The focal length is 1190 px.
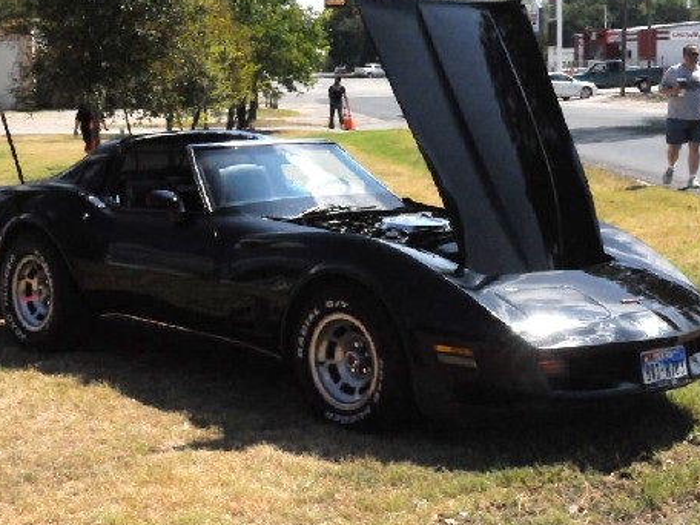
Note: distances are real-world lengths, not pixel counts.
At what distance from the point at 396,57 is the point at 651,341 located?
173cm

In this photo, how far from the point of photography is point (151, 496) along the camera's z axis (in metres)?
4.49

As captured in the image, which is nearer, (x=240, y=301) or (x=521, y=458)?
(x=521, y=458)

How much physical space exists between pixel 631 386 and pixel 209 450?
1.79 m

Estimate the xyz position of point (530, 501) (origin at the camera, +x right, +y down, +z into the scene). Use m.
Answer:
(0.66, 0.88, 4.42)

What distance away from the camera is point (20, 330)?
711 centimetres

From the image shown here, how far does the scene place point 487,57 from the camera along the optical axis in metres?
5.72

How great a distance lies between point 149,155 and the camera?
7.07m

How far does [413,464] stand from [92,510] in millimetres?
1294

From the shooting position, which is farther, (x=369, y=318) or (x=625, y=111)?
(x=625, y=111)

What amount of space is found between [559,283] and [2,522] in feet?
8.42

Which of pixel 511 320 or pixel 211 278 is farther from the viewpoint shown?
pixel 211 278

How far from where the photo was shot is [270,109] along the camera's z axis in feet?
173

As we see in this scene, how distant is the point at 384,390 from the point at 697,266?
4983 mm

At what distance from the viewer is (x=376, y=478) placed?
4684 millimetres

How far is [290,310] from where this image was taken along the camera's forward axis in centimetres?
558

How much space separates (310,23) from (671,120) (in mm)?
20464

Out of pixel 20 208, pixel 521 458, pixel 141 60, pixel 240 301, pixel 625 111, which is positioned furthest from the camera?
pixel 625 111

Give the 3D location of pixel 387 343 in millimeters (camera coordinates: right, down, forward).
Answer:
(160, 344, 5105)

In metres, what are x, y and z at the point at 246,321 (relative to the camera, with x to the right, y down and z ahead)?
(-0.51, 0.29, 5.86)

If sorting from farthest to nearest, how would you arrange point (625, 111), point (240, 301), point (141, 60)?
point (625, 111), point (141, 60), point (240, 301)

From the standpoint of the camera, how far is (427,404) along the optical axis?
5022 mm

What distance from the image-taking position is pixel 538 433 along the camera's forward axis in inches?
206
